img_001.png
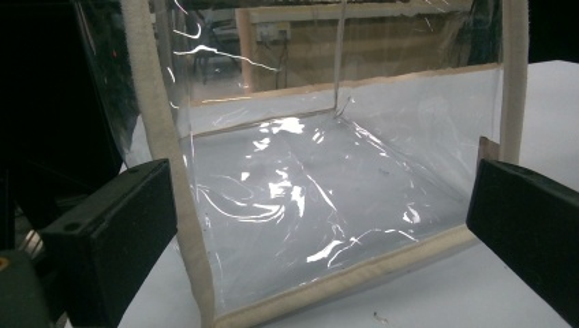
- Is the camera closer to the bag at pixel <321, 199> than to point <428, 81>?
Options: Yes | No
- Yes
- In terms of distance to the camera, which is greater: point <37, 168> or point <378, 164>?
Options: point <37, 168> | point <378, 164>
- point <37, 168>
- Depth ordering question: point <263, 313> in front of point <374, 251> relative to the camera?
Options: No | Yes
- Yes
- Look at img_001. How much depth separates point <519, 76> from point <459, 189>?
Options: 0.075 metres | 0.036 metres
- 0.075 metres
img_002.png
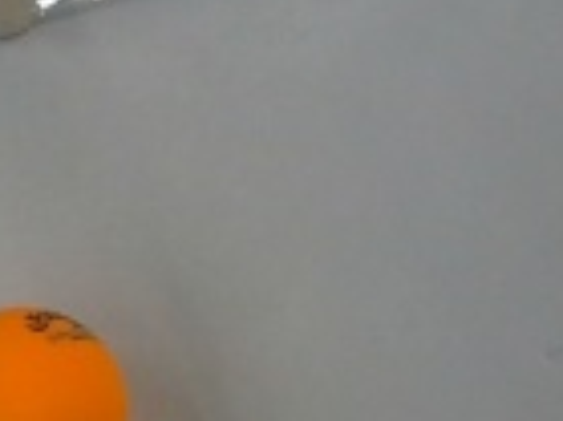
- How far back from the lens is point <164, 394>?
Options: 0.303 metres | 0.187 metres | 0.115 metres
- 0.187 metres
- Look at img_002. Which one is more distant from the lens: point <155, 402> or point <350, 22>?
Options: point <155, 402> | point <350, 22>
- point <350, 22>
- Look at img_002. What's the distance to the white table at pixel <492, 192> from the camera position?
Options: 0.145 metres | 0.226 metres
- 0.226 metres
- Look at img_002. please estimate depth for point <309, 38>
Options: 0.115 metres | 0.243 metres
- 0.243 metres
